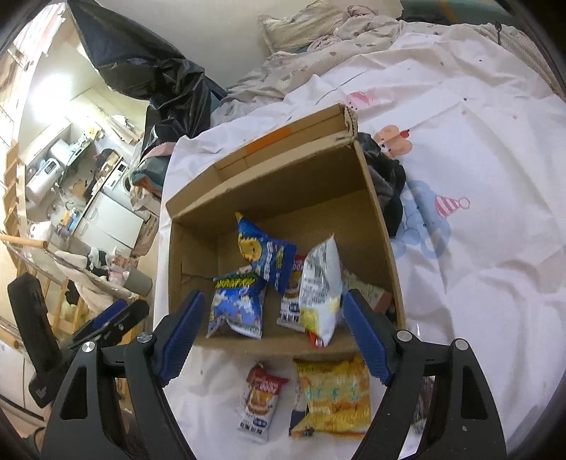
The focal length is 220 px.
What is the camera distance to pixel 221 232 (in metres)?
0.37

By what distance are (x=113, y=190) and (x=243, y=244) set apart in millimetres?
2839

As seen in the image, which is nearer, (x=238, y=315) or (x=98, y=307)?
(x=238, y=315)

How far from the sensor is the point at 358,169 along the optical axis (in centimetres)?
22.8

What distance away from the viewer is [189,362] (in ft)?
1.06

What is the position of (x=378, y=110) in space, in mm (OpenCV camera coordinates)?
(223, -267, 370)

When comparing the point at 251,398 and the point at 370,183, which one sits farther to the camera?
the point at 251,398

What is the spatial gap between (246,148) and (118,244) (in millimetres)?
2492

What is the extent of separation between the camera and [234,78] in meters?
1.25

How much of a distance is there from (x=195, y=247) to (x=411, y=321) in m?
0.32

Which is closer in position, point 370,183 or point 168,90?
point 370,183

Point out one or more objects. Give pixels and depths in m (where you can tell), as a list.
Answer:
- open cardboard box [372,200]
- yellow snack bag [334,396]: 0.160 m
- blue-and-green snack bag [237,306]: 0.263 m
- white-and-yellow packet [320,294]: 0.196 m
- blue bear-print snack bag [264,253]: 0.268 m
- small red-and-white packet [260,403]: 0.209 m

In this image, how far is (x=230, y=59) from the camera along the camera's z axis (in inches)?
44.49

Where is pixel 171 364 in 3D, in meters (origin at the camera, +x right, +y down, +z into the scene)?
(-0.039, 0.049, 0.065)

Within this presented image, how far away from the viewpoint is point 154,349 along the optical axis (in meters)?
0.07

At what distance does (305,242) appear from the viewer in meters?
0.30

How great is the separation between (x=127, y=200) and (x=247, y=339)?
2.89 meters

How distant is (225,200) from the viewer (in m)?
0.28
